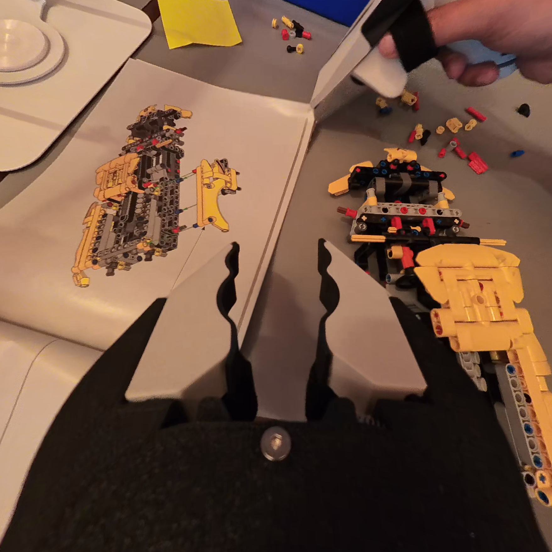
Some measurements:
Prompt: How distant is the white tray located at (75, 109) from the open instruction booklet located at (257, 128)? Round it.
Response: 0.16 metres

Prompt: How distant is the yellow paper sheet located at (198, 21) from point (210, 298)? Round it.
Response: 0.34 metres

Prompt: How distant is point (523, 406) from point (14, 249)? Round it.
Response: 0.34 metres

